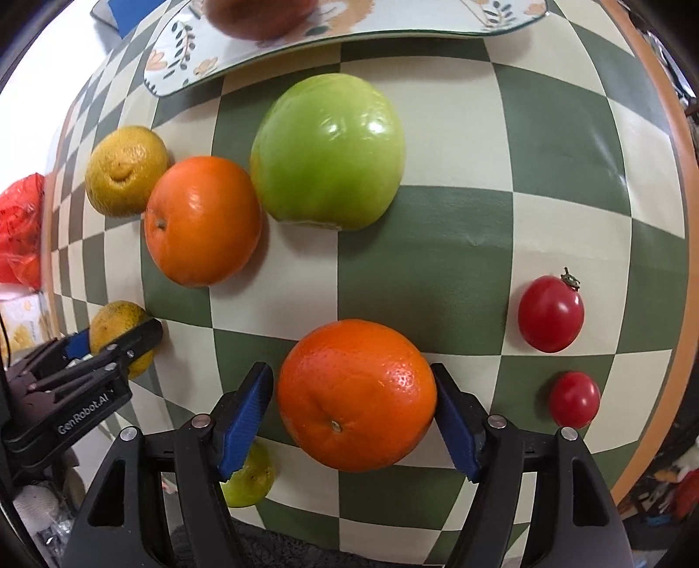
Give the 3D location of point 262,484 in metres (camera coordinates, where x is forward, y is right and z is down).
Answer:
(0.127, -0.051, 0.113)

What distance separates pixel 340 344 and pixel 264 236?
3.09 inches

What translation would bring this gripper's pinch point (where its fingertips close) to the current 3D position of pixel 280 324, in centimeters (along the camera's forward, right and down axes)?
(1.2, -3.7, -2.1)

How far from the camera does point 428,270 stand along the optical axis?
118mm

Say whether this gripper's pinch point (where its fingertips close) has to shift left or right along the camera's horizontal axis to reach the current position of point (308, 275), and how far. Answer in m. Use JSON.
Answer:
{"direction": "left", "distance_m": 0.020}

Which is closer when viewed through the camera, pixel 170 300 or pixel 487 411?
pixel 487 411

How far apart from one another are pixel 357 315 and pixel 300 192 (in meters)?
0.068

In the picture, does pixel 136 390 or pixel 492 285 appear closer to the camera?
pixel 492 285

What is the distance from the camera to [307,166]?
0.245 feet

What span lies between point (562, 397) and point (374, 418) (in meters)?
0.099

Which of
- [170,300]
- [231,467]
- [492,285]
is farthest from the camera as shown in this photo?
[170,300]

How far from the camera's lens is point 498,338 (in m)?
0.114

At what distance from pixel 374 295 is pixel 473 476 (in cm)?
8.9

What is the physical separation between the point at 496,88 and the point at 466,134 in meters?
0.038

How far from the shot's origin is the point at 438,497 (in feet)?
0.449

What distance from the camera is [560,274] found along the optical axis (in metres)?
0.100

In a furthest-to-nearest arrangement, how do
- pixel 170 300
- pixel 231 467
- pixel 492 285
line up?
pixel 170 300 > pixel 492 285 > pixel 231 467

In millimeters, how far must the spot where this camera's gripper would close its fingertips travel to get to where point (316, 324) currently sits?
29

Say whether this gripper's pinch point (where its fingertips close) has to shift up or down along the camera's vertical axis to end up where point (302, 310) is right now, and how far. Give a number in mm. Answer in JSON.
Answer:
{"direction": "up", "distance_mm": 29}

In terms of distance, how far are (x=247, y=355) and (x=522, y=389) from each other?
6.19 inches

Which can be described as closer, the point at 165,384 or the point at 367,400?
the point at 367,400

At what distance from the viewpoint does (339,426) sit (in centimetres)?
8.5

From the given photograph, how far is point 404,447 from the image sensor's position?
8.4cm

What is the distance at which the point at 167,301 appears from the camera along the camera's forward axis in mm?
164

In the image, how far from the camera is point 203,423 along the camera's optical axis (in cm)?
7.1

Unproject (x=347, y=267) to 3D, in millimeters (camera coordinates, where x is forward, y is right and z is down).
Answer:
(127, 0, -14)

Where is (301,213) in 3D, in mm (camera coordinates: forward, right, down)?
(88, -15, -28)
